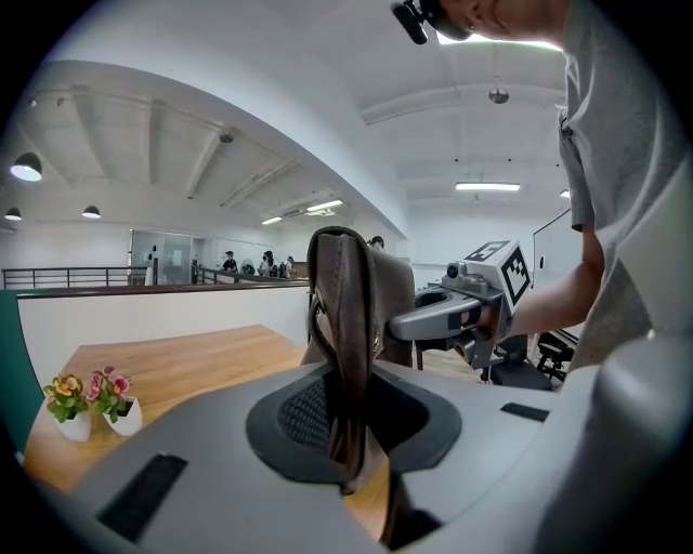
From the viewpoint of this photo, the surface at (253, 249) is 6.24 metres away.
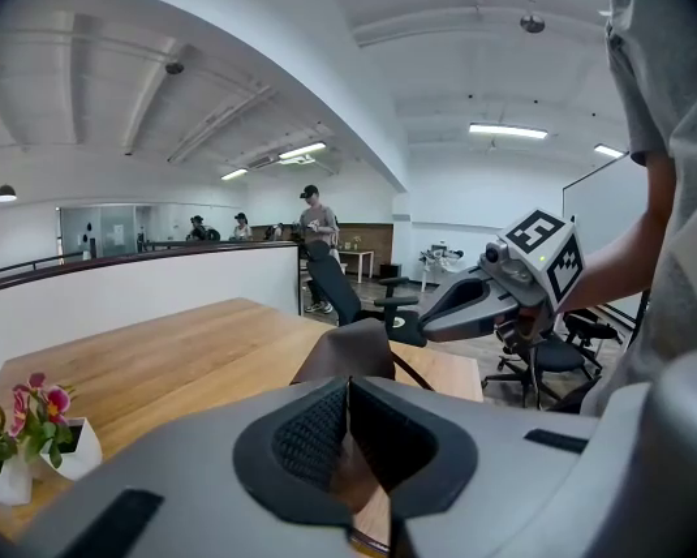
From the viewpoint of this photo, the surface at (424, 170) is 3.85 metres away.
